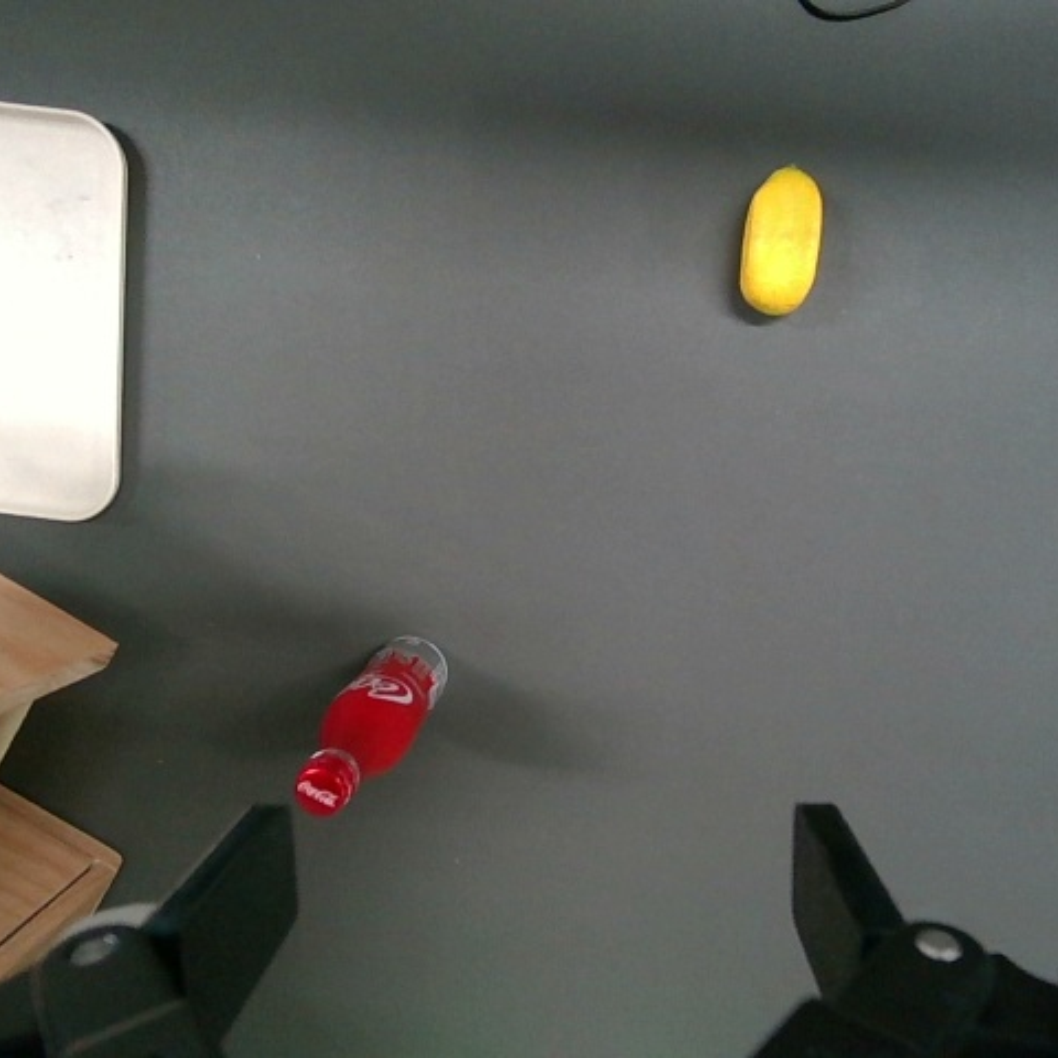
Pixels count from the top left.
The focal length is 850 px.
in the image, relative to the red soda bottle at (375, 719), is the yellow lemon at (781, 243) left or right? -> right
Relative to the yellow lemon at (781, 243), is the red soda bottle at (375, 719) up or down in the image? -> down
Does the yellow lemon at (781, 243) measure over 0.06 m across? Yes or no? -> no
